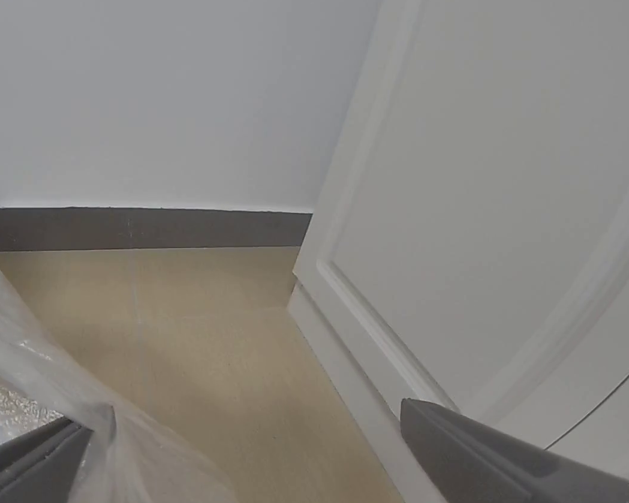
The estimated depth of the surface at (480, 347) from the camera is 10.5 in.
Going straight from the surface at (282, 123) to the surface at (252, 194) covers 6.3 in.
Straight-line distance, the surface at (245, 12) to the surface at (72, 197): 17.5 in.
